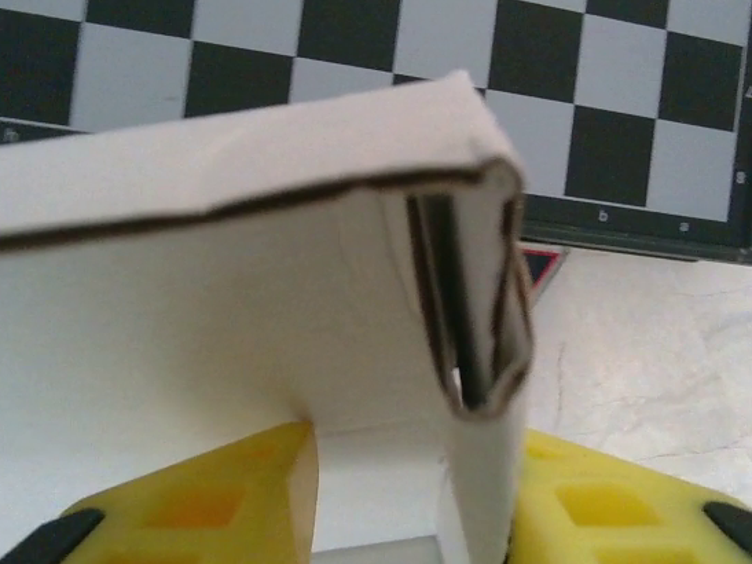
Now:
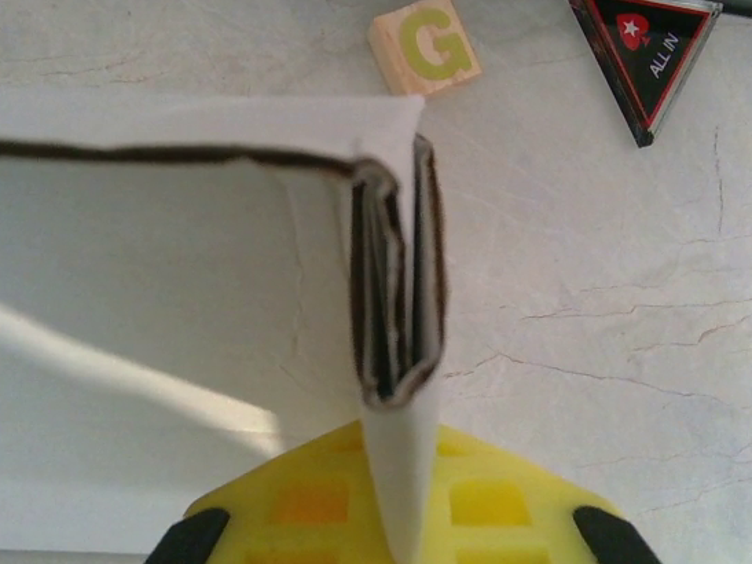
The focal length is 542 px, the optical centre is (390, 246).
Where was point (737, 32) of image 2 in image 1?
[592, 262]
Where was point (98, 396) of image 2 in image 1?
hidden
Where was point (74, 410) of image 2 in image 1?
hidden
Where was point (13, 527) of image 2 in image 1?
out of view
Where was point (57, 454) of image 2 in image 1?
out of view
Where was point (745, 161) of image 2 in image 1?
[587, 372]
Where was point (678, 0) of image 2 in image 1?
[532, 245]
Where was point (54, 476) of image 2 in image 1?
out of view
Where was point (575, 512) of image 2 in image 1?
on the gripper
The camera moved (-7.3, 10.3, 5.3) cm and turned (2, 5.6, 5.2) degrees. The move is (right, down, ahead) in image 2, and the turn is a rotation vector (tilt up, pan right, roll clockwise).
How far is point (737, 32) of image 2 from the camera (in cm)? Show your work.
Same point in image 1: (592, 262)
Lens distortion: small
Without the rotation = (592, 262) rotated by (-2, -5.6, -5.2) degrees = (535, 265)
Disparity in y = 265 − 32 = 233 px
Pixels from centre = 265 − 246 = 19 px
Depth = (focal length × move down − pixels from centre × move ahead) ÷ disparity = (542 × 10.3 − 19 × 5.3) ÷ 233 = (5582.6 − 100.7) ÷ 233 = 5481.9 ÷ 233 = 23.5 cm
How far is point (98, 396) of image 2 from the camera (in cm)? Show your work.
Same point in image 1: hidden, so can't triangulate
Estimated depth ≈ 15.0 cm
